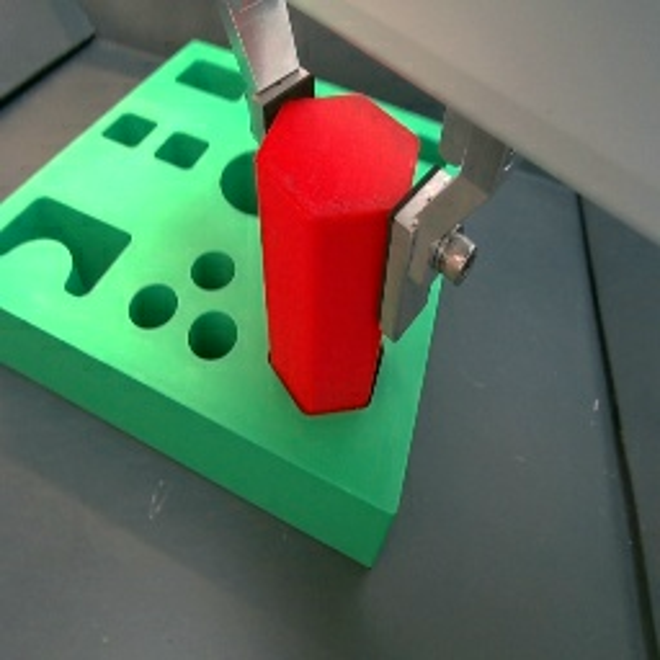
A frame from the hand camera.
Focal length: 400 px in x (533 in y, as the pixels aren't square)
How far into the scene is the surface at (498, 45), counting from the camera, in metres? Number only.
0.066
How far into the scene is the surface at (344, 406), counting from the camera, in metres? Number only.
0.170
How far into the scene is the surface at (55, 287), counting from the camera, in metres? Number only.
0.191
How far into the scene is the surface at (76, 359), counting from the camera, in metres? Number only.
0.183
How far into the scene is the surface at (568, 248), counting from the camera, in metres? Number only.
0.325
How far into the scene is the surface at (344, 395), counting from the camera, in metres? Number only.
0.165
